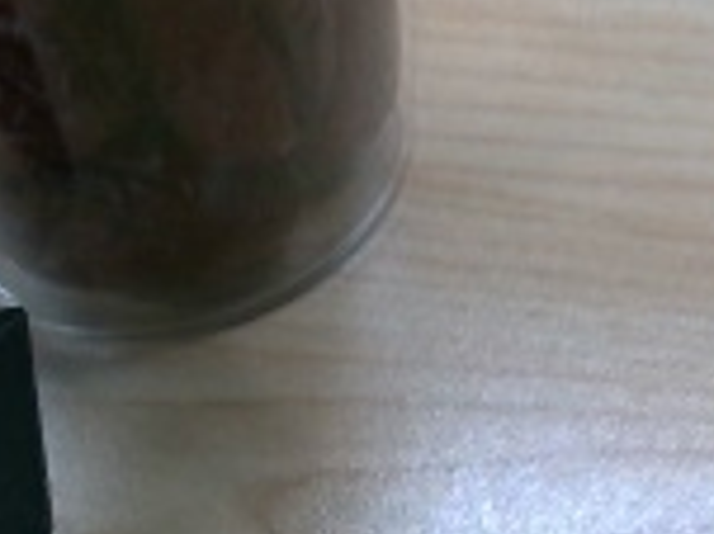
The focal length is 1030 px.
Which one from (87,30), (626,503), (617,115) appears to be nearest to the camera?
(87,30)

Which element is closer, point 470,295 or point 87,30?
point 87,30

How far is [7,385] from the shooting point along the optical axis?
9.2 cm

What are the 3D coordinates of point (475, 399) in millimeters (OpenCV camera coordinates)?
(17, 19, 147)

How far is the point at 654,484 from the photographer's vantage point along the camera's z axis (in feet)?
0.453

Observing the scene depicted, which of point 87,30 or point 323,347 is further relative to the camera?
point 323,347

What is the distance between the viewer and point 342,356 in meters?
0.152

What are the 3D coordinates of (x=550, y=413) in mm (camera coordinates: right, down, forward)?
(28, 21, 145)

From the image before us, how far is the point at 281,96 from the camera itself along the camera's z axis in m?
0.126

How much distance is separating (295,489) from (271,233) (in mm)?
35

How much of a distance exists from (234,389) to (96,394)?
2.0 cm

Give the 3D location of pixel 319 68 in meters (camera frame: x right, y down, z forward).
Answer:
(-0.004, -0.024, 0.126)

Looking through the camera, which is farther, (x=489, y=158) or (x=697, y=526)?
(x=489, y=158)

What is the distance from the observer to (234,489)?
14.3cm

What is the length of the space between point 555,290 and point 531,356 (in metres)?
0.012

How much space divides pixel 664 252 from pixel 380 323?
4.6 centimetres

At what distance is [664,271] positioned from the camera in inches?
6.14

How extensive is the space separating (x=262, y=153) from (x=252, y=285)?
0.025 meters

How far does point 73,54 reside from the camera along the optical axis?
110 mm

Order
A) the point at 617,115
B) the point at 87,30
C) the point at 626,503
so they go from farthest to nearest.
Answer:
the point at 617,115 > the point at 626,503 > the point at 87,30

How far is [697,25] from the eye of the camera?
18.3 cm

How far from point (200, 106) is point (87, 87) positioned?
13mm

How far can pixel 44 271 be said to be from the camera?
5.53 inches
